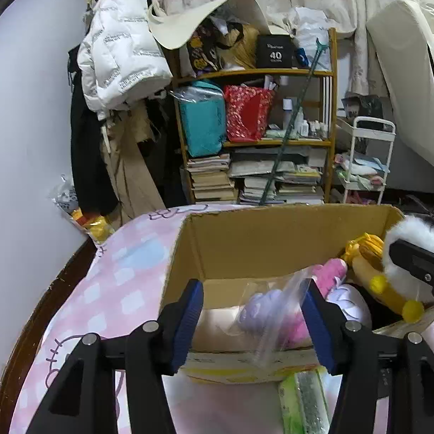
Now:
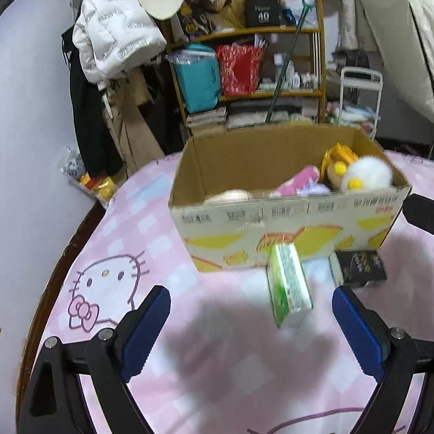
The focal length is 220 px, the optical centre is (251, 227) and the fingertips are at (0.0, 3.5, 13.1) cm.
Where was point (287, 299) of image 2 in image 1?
out of view
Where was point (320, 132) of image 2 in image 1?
[348, 214]
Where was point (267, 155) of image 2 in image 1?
[284, 240]
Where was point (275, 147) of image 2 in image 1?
[293, 231]
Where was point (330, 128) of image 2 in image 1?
[357, 207]
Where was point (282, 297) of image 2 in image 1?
out of view
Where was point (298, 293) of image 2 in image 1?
[319, 430]
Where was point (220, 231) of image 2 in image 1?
[224, 367]
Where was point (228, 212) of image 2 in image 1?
[236, 359]
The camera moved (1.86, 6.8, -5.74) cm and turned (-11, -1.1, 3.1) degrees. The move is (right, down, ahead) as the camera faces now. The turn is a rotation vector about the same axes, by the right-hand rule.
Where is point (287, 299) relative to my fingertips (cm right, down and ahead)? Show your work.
In image 1: out of view, so can't triangulate
Depth: about 18.6 cm
Right of the camera: about 3.1 cm
Down from the camera: about 6.4 cm
From the fingertips = (right, down, depth) - fingertips = (3.1, 6.4, 18.6) - (0.0, 3.5, 13.1) = (3.1, 2.9, 5.5) cm
Between the fingers? no
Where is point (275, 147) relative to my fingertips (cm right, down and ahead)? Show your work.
In image 1: (293, 231)
Lens distortion: too large to triangulate
Depth: about 29.4 cm
Right of the camera: about 3.3 cm
Down from the camera: about -11.3 cm
From the fingertips = (right, down, depth) - fingertips = (3.3, -11.3, 29.4) - (0.0, 3.5, 13.1) = (3.3, -14.8, 16.3) cm
Between the fingers? no
